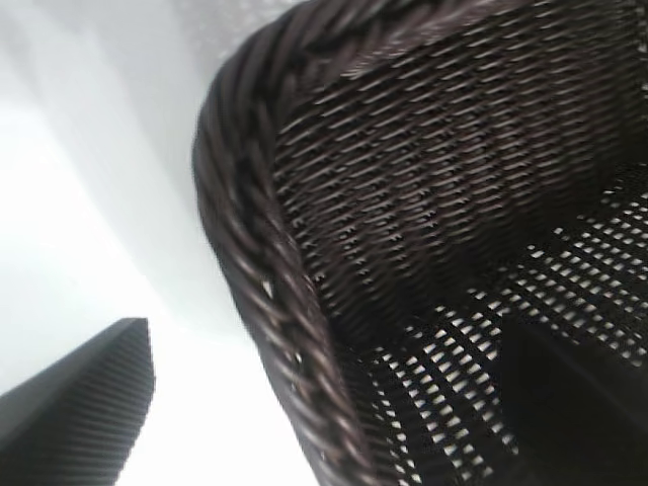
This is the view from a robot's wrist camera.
Measured from the camera, the spot at pixel (376, 406) is 23.8 cm away.
Measured from the camera, the spot at pixel (295, 123) is 23.5 cm away.
Measured from the camera, the spot at pixel (133, 157) is 20.9 cm away.
Measured from the camera, the spot at pixel (429, 227) is 27.3 cm away.
